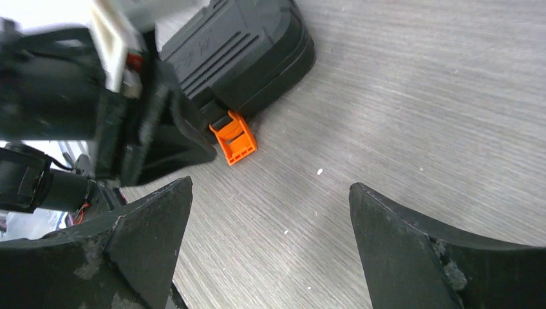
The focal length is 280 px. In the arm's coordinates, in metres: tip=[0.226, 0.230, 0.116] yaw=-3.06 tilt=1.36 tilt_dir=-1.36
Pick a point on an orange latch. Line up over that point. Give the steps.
Orange latch: pixel (234, 135)
Going straight down, the gripper lands at: (337, 221)
Offset right in the image ≈ -0.105 m
Offset up in the image ≈ 0.105 m
Image right, in the arm's axes = (cos(yaw), sin(yaw)) = (cos(-3.06), sin(-3.06)) = (-0.997, -0.082)
Image up, in the arm's axes = (-sin(yaw), cos(yaw)) = (0.082, -0.997)
Move = offset right × image right + offset up × image up = -0.105 × (-0.997, -0.082) + 0.105 × (0.082, -0.997) = (0.113, -0.096) m
New position = tip + move = (0.226, 0.230) + (0.113, -0.096) = (0.339, 0.134) m
Length of the move = √(0.113² + (-0.096)²) = 0.148 m
Lined up before moving (within 0.02 m)? 0.148 ≥ 0.02, so no
